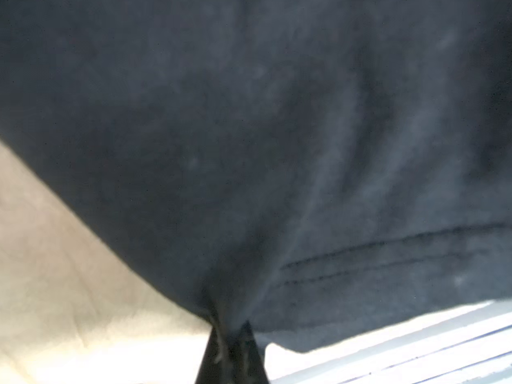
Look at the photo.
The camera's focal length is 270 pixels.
- the black t-shirt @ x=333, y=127 observed depth: 6 cm
- lateral and vertical TCP move to the black t-shirt: right by 2 cm; up by 7 cm
